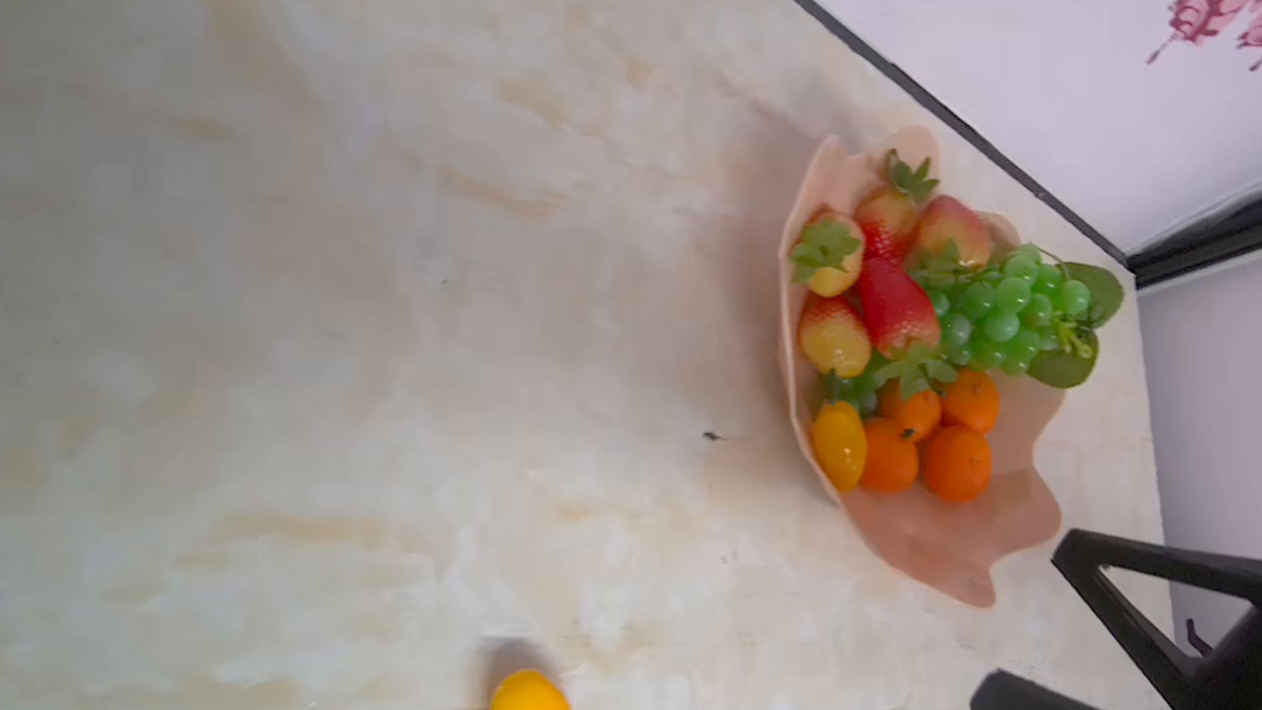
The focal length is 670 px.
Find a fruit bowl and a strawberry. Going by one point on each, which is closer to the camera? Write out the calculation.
Fruit bowl: pixel (939, 539), depth ≈ 39.0 cm
Strawberry: pixel (834, 340), depth ≈ 34.6 cm
Compare the depths: 34.6 < 39.0
Closer: strawberry
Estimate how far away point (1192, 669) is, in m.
0.242
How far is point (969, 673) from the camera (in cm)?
44.1
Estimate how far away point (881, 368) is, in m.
0.365
